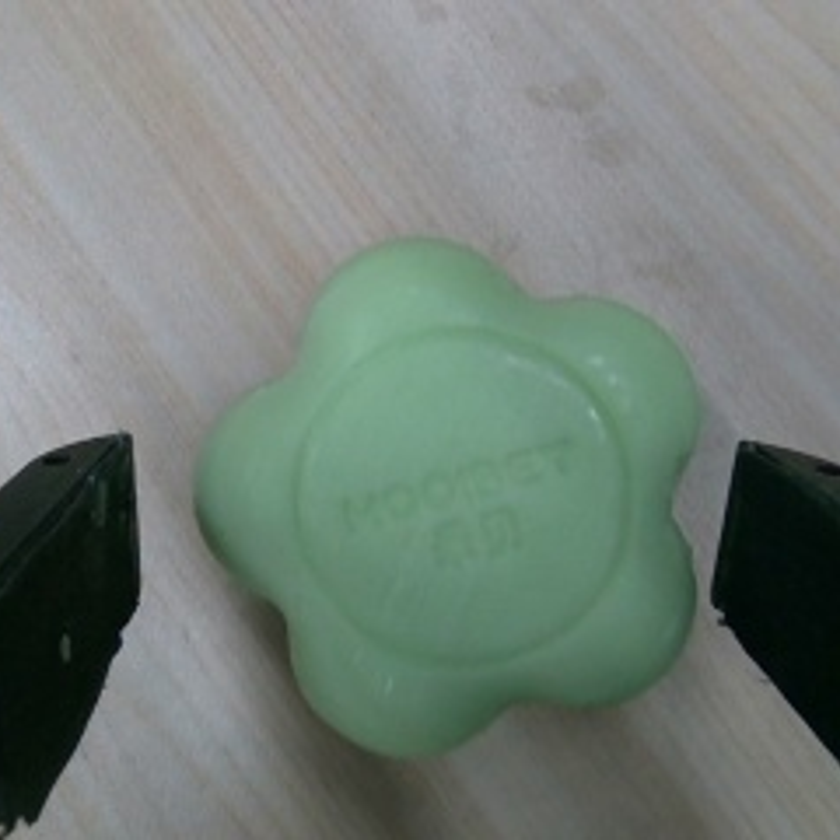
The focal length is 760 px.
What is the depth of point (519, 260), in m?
0.12
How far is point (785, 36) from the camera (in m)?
0.12
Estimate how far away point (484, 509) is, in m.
0.09
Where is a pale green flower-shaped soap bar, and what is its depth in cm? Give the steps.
Location: (439, 477)
Endpoints: (437, 752), (455, 245)
Apparent size = √((455 - 437)² + (752 - 245)²) = 507 px
Actual size ≈ 6.2 cm
Distance from the camera = focal length × actual size / apparent size = 760 × 6.2 / 507 = 9.3 cm
